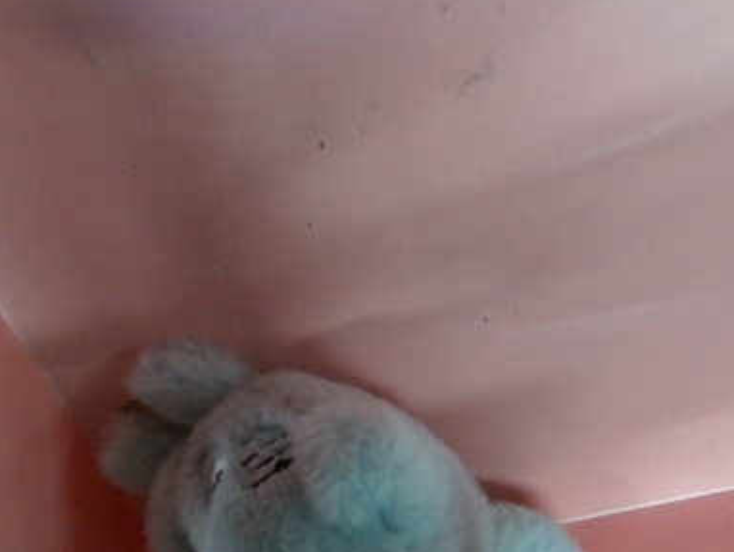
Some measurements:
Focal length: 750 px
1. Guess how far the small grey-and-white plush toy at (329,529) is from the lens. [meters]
Somewhere near 0.131 meters.
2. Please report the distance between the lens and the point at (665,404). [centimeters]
About 18.1 centimeters.
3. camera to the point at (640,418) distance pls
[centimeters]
Looks like 18.3 centimeters.
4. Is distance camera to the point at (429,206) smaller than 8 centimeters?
No
